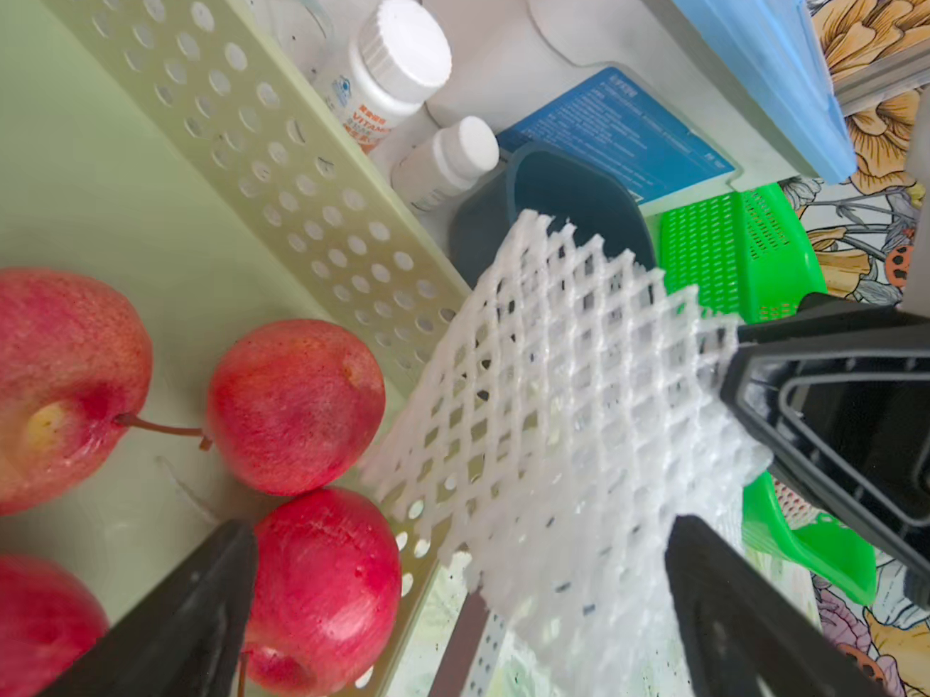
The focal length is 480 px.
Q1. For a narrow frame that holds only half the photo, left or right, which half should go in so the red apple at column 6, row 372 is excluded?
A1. right

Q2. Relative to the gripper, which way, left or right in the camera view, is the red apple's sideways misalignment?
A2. left

